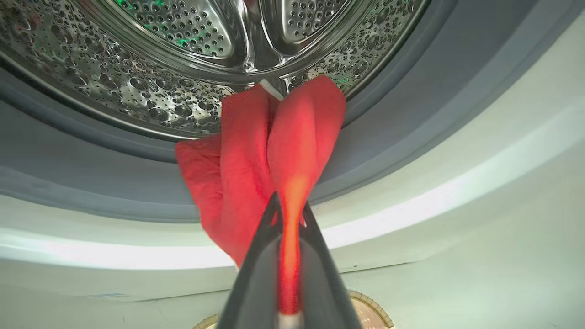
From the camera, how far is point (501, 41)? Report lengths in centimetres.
roughly 9 centimetres

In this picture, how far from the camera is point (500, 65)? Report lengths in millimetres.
roughly 96 millimetres

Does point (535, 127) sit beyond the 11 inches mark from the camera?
no

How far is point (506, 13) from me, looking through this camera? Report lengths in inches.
roughly 3 inches

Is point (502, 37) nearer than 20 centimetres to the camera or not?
yes

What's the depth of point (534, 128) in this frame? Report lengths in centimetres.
roughly 12 centimetres

